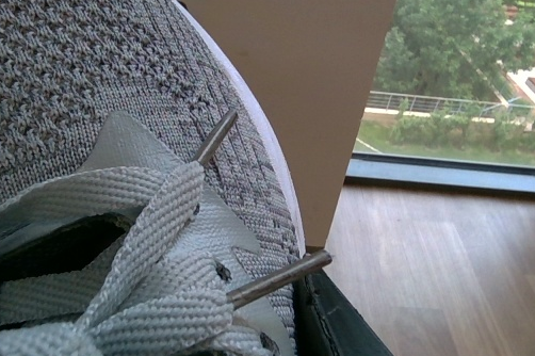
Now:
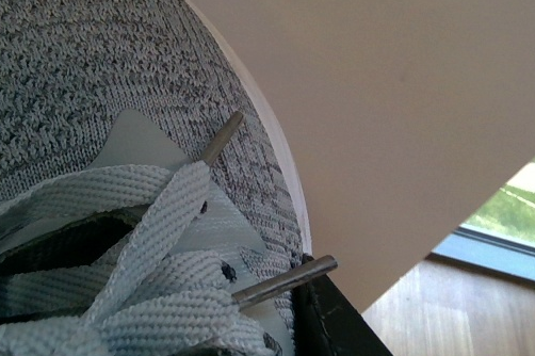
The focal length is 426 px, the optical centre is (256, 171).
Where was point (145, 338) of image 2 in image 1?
moved
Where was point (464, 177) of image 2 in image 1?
out of view
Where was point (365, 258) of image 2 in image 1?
[327, 104]
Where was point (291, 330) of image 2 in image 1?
on the gripper
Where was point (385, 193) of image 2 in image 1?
[321, 23]
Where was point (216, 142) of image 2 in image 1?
moved
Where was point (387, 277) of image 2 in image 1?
[350, 122]
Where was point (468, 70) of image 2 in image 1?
out of view
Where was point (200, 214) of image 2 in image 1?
moved
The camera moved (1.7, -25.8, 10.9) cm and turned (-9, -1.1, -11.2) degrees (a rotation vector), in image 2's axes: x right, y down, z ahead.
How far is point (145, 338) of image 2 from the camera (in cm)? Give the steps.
In image 1: it moved, so can't triangulate
Estimated depth ≈ 6.2 cm
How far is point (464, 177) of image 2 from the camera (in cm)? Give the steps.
In image 1: out of view, so can't triangulate
Estimated depth ≈ 34.2 cm
